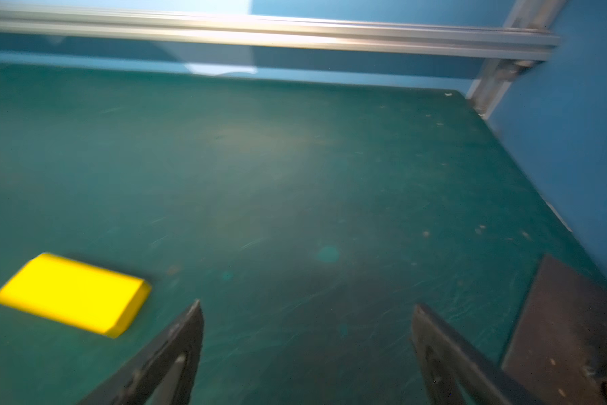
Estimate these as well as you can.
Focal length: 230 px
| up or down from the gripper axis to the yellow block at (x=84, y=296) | down |
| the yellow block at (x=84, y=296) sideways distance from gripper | 0.161 m to the left |
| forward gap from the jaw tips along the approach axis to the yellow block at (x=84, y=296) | 0.054 m |
